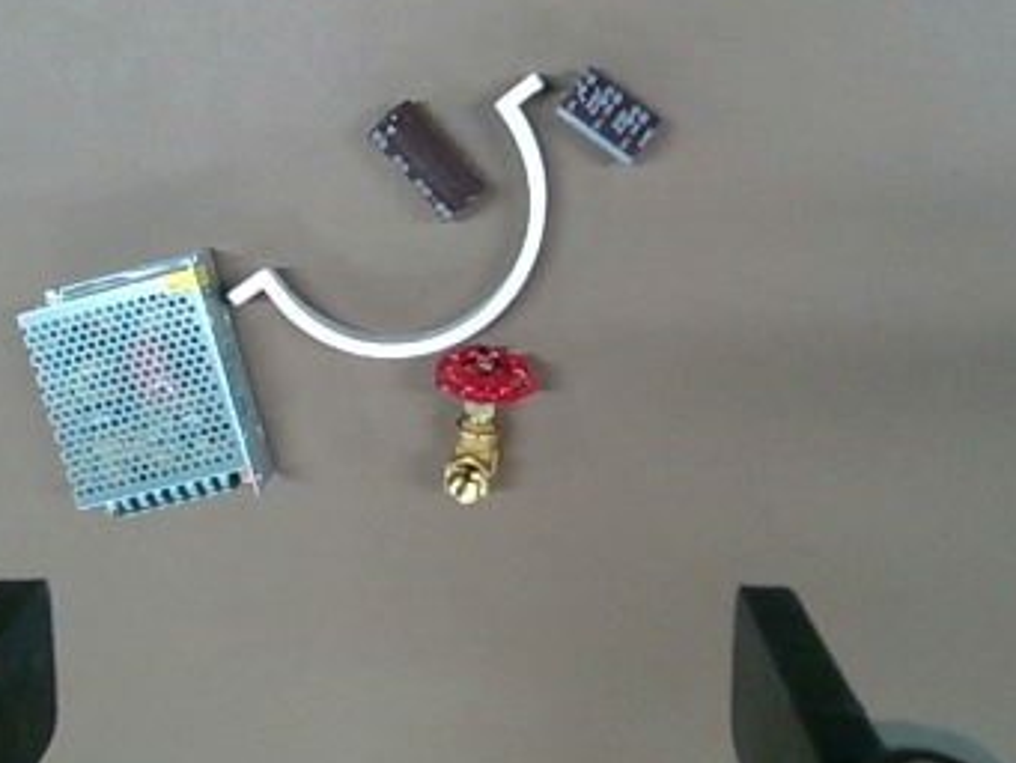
Please estimate how far the perforated metal box at (135, 350) lies from the red valve at (478, 377). 177 millimetres
depth from camera for the red valve 587 millimetres
Let's figure out how wide the perforated metal box is. 103 millimetres
